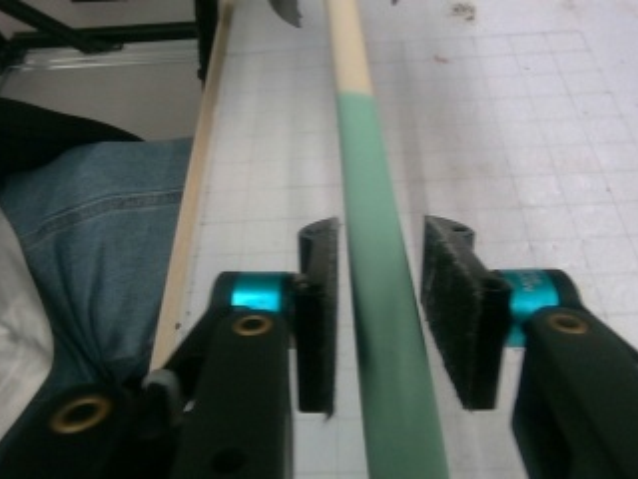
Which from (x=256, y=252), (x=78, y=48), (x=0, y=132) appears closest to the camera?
(x=256, y=252)

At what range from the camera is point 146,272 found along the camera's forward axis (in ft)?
1.064

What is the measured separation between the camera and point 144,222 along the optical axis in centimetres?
32.3

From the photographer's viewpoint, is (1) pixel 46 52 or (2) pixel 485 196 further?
(1) pixel 46 52

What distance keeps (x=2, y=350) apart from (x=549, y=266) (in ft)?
1.016

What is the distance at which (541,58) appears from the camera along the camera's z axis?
0.883ft

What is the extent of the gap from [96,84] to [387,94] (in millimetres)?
1294

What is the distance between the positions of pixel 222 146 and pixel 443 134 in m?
0.130

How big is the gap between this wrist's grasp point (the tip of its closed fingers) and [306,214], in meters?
0.119

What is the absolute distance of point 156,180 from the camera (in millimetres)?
330

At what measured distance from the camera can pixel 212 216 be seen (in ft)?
0.769

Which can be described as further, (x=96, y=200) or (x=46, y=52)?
(x=46, y=52)

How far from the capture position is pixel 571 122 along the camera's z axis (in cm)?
24.1

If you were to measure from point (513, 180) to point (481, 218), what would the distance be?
0.031 m

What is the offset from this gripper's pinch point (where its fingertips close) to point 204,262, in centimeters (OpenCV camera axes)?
(-7.1, 0.5, 10.9)

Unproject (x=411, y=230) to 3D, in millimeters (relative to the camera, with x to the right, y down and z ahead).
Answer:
(47, -5, 216)

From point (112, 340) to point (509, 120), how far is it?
1.040ft

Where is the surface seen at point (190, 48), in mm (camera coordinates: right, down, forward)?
(-392, -582, 1335)

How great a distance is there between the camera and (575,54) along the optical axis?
26.8 cm

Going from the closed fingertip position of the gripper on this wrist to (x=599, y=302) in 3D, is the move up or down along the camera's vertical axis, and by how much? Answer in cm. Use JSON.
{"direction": "down", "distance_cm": 2.2}

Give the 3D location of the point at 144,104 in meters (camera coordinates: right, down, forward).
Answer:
(-0.487, -0.377, 1.229)

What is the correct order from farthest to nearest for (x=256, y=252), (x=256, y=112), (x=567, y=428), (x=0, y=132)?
(x=0, y=132)
(x=256, y=112)
(x=256, y=252)
(x=567, y=428)

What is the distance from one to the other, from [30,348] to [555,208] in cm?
31.4

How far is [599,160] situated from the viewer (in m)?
0.225

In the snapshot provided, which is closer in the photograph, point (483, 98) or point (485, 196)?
point (485, 196)

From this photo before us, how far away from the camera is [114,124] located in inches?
47.30

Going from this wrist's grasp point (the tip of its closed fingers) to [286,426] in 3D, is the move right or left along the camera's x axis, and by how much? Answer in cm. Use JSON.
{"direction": "left", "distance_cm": 1.8}
